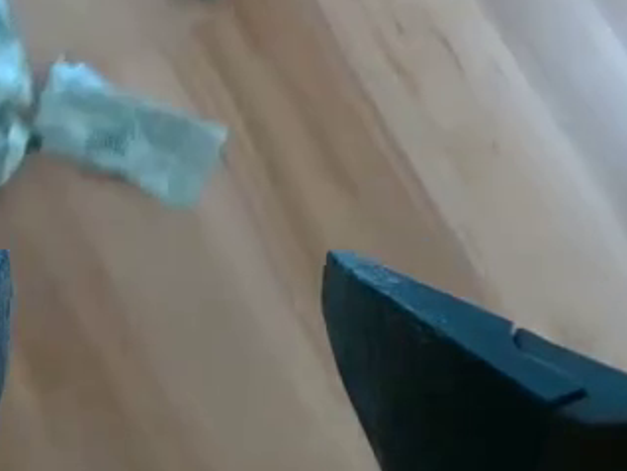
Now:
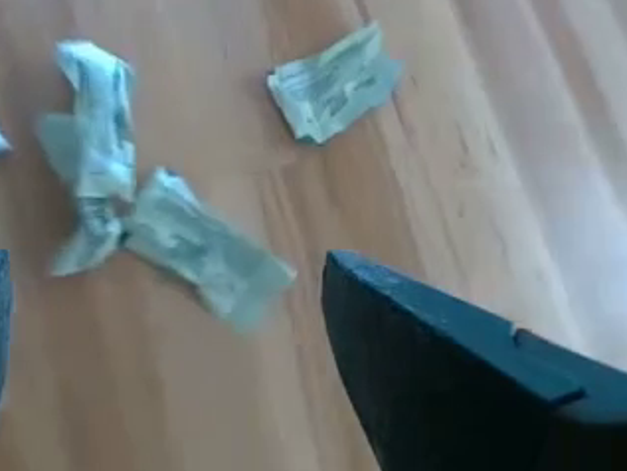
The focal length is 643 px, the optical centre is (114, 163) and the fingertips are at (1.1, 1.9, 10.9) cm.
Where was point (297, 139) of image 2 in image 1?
out of view
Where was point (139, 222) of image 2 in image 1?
[46, 124]
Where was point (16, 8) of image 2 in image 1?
out of view
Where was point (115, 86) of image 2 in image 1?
out of view
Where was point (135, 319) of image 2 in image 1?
[68, 223]
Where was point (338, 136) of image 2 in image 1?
out of view
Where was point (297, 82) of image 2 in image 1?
out of view
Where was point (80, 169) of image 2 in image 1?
out of view
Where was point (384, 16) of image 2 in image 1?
out of view
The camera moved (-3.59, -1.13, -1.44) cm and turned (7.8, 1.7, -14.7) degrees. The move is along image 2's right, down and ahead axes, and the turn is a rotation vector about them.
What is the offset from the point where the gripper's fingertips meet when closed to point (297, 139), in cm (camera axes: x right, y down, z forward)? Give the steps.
In image 1: out of view, so can't triangulate
Depth by eye ≈ 24.7 cm
Right of the camera = (x - centre x) * depth / focal length = (297 - 114) * 24.7 / 643 = 7.0 cm
Down from the camera = (y - centre y) * depth / focal length = (139 - 163) * 24.7 / 643 = -0.9 cm
From the fingertips = (right, down, depth) - fingertips = (7.0, -0.9, 24.7) - (1.1, 1.9, 10.9) = (5.9, -2.8, 13.8) cm
Between the fingers? no
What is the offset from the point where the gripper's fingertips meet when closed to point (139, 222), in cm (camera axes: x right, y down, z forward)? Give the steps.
In image 1: (46, 124)
Lens distortion: small
Corrected for the turn = (46, 124) rotated by (-7.8, -1.7, 14.7) degrees = (28, 192)
Shift in x = 28 - 139 = -111 px
Pixels from centre = 28 - 114 = -86 px
Depth = (focal length * move right - pixels from centre * move ahead) / shift = (643 * (-3.59) - (-86) * (-1.44)) / (-111) = (-2308.37 - 123.84) / (-111) = -2432.21 / (-111) = 21.9 cm
Right of the camera = (x - centre x) * depth / focal length = (139 - 114) * 21.9 / 643 = 0.9 cm
Down from the camera = (y - centre y) * depth / focal length = (222 - 163) * 21.9 / 643 = 2.0 cm
From the fingertips = (right, down, depth) - fingertips = (0.9, 2.0, 21.9) - (1.1, 1.9, 10.9) = (-0.2, 0.1, 11.0) cm
Between the fingers? no
